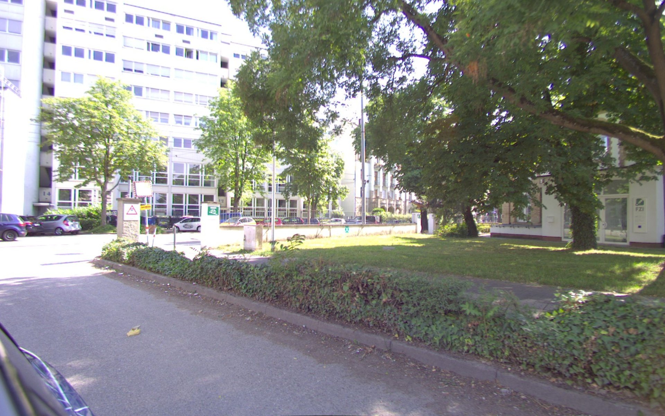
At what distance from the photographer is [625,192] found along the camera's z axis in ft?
61.1

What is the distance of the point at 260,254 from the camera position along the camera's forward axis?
39.3 feet

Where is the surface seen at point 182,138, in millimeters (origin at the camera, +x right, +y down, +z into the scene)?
(-17938, -8176, 42844)

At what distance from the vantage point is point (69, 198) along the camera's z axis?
131 ft

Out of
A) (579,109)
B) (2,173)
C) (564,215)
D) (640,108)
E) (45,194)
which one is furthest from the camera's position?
(45,194)

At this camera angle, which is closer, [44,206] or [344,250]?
[344,250]

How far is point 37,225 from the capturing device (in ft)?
64.9

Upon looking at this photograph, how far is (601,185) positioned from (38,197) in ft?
153

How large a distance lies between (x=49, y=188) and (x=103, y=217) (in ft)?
58.0

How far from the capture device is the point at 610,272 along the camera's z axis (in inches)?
279

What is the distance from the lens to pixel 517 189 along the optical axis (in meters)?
10.6

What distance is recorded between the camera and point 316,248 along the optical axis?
13.5 meters

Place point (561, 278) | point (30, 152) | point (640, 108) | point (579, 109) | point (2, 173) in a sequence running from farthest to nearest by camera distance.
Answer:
1. point (30, 152)
2. point (2, 173)
3. point (640, 108)
4. point (579, 109)
5. point (561, 278)

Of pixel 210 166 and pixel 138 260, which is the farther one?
pixel 210 166

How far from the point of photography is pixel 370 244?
645 inches

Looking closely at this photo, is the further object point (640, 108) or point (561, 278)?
point (640, 108)

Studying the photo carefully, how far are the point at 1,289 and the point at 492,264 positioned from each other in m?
10.6

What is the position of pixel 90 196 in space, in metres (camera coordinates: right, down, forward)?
(-31.78, -1.37, 46.38)

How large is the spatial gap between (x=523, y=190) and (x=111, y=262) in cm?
1210

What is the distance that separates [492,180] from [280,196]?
145 feet

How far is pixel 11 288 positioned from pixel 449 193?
489 inches

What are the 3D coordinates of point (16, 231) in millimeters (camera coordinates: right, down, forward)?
(-17083, 1305, 19011)

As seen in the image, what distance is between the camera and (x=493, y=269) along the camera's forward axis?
796 cm
